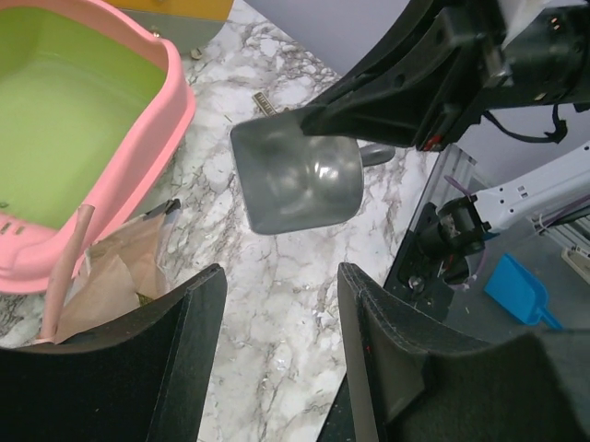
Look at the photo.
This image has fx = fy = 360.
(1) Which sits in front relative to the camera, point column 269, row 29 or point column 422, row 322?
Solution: point column 422, row 322
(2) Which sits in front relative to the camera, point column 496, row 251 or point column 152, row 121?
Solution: point column 152, row 121
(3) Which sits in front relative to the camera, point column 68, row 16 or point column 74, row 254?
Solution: point column 74, row 254
